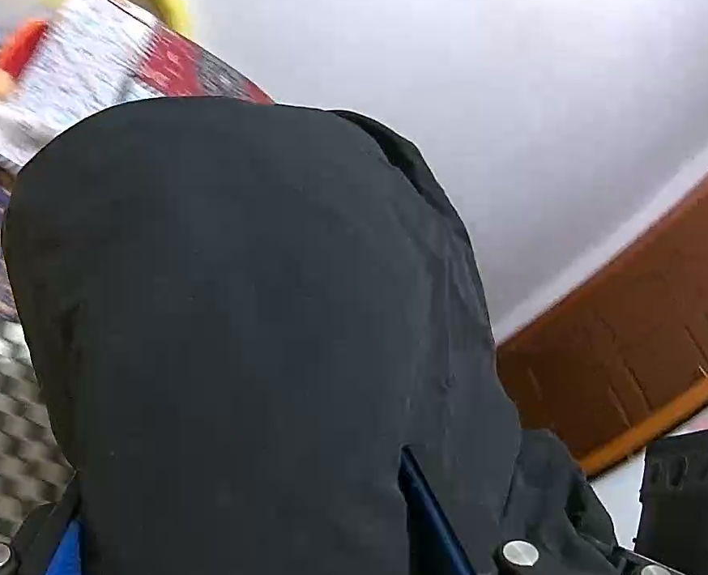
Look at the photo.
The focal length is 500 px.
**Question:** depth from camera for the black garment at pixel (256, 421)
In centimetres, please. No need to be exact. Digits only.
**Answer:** 9

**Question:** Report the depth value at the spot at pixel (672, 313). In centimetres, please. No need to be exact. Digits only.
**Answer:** 177

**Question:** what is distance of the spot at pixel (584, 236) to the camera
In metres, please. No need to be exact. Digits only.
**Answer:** 2.13

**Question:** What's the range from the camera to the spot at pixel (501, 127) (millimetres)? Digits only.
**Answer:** 1608

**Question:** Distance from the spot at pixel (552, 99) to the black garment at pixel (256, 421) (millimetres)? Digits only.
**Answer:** 1777

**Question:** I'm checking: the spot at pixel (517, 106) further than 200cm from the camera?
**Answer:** no

